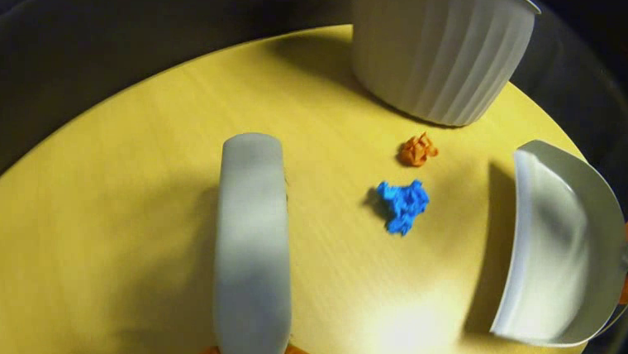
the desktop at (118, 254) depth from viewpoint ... 13.4 cm
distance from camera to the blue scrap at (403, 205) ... 17.2 cm
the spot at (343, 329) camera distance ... 12.9 cm
